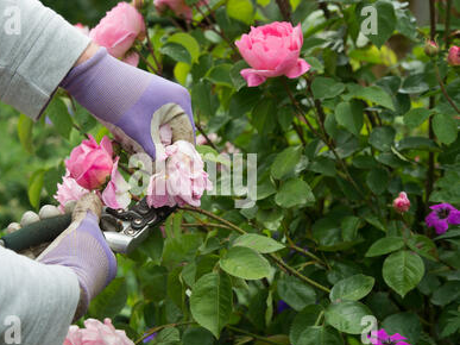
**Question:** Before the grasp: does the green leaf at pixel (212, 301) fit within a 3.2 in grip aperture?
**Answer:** Yes.

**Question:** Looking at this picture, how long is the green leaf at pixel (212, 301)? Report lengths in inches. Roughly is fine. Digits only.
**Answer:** 3

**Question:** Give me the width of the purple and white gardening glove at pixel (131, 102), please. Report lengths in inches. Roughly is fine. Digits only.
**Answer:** 3

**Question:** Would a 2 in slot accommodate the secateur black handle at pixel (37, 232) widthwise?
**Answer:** Yes.

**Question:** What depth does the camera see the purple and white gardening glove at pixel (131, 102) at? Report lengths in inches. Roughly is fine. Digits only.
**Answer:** 44

